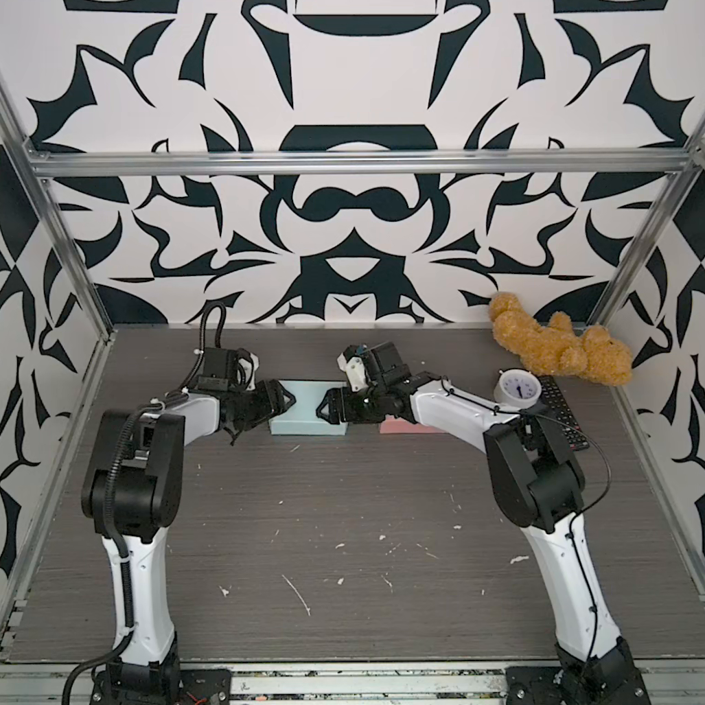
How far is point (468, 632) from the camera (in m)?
0.817
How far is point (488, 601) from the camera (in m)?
0.853
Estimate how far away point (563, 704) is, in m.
0.738
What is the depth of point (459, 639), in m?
0.812
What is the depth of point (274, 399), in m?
0.963
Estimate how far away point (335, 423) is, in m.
0.956
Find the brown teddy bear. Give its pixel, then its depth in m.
(555, 347), 1.088 m
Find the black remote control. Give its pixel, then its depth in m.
(572, 437), 1.036 m
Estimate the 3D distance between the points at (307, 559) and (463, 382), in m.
0.491
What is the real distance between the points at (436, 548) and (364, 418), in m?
0.259
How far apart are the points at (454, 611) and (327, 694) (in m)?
0.237
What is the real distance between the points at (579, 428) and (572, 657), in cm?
50.4
